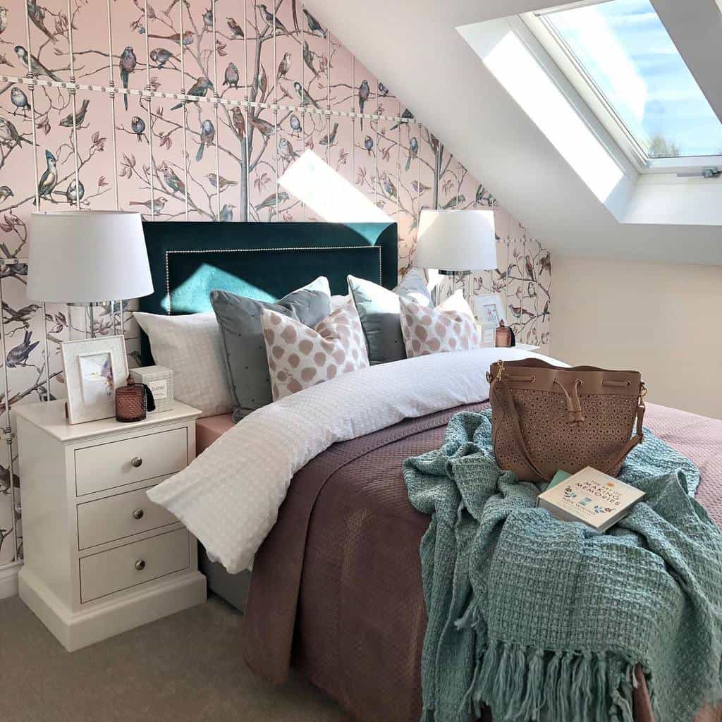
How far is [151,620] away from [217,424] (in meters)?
0.65

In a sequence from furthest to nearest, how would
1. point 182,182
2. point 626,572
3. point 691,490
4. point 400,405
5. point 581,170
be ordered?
point 581,170 > point 182,182 > point 400,405 > point 691,490 > point 626,572

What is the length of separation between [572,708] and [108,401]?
5.40ft

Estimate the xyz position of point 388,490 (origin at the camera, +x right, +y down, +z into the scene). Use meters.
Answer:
(0.07, 0.32, 1.92)

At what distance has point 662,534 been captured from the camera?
1.57 metres

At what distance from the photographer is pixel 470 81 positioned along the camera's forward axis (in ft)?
10.9

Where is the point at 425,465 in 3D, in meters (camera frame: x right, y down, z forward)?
(0.16, 0.26, 1.95)

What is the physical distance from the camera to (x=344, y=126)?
11.3 ft

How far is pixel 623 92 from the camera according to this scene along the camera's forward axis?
3496mm

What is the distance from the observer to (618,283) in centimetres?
418

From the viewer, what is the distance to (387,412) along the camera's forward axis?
7.69 feet

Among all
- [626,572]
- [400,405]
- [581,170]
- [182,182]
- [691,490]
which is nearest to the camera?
[626,572]

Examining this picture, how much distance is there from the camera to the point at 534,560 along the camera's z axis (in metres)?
1.50

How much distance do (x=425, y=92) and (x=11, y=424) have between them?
2213 mm

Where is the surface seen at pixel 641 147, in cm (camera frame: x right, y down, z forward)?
(132, -100, 370)

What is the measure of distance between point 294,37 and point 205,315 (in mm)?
1232

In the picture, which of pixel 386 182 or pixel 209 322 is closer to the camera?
pixel 209 322

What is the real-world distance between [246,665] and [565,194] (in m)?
2.61

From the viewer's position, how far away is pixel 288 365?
8.31 feet

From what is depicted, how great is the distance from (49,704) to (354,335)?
142 centimetres

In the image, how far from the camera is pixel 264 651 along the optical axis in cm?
206

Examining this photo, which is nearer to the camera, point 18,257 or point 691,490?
point 691,490

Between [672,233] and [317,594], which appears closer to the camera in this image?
[317,594]
